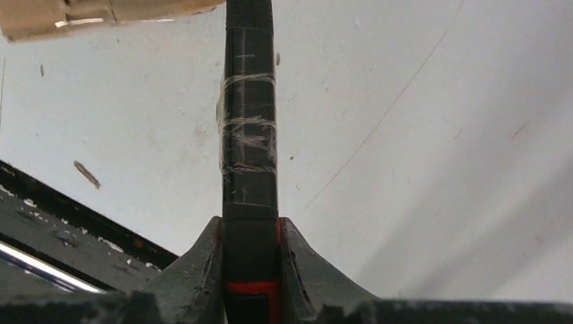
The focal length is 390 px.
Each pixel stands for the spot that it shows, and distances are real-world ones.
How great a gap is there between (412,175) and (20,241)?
0.346 metres

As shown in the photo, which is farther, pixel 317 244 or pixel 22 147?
pixel 317 244

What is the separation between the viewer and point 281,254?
107mm

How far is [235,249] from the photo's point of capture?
0.368ft

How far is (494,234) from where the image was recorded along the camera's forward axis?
15.76 inches

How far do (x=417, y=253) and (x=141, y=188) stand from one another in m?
0.268

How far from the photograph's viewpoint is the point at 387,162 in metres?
0.350

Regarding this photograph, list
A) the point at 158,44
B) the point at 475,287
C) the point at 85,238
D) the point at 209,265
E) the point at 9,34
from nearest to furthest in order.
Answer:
the point at 209,265 → the point at 9,34 → the point at 158,44 → the point at 85,238 → the point at 475,287

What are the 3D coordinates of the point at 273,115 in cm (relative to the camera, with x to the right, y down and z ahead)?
(-0.4, -1.5, 12.7)

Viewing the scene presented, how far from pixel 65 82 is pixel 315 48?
0.188 meters

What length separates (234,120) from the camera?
12.3 centimetres

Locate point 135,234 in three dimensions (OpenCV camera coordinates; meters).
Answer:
(-0.134, 0.064, 0.337)

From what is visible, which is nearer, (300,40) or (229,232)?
(229,232)

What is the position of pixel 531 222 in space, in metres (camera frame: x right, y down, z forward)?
(0.240, 0.060, 0.402)

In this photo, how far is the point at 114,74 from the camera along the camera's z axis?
283 millimetres

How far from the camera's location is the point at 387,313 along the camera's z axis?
0.034m

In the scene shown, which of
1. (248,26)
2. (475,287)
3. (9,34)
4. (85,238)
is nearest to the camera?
(248,26)

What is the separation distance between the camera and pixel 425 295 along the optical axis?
414mm

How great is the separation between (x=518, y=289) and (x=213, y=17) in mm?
414

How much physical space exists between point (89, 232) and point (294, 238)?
0.272 metres

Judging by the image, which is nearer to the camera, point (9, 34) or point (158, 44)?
point (9, 34)

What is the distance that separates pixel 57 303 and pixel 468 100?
0.360 metres

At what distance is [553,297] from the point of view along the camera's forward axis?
0.447 m
